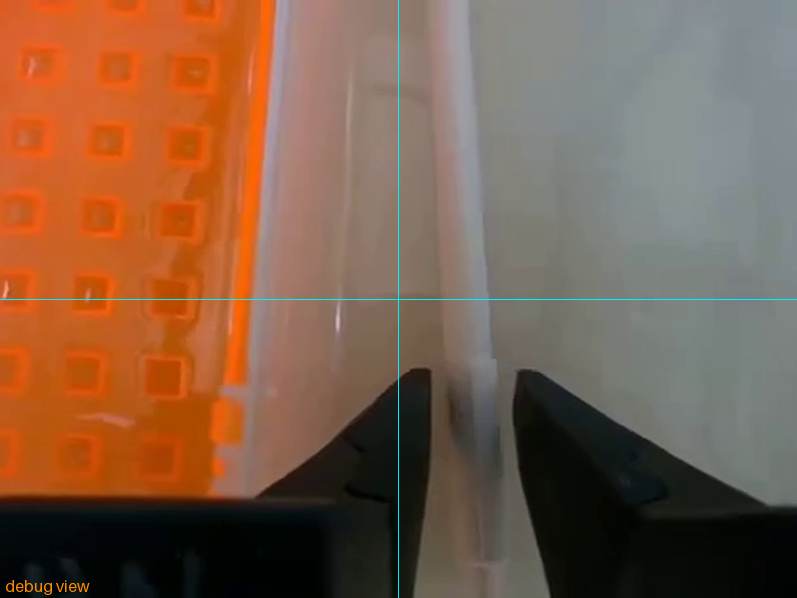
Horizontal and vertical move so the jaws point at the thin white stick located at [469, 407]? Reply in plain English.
Along its own axes, the gripper should go toward the thin white stick located at [469, 407] by 0.1 centimeters left and 0.4 centimeters down.
